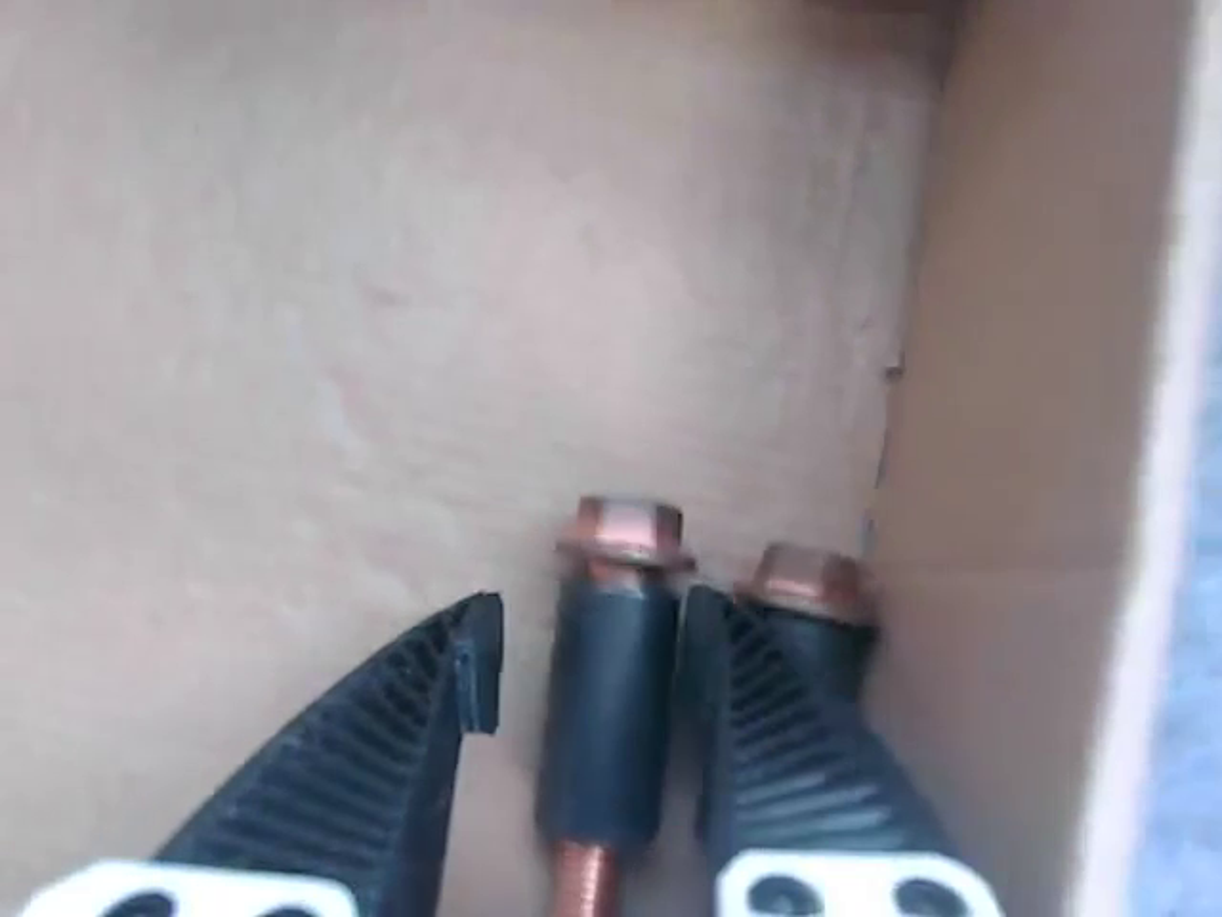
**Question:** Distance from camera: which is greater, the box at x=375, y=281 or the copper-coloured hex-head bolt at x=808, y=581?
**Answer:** box

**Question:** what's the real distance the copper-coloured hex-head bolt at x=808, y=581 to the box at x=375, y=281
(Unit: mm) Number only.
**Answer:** 89

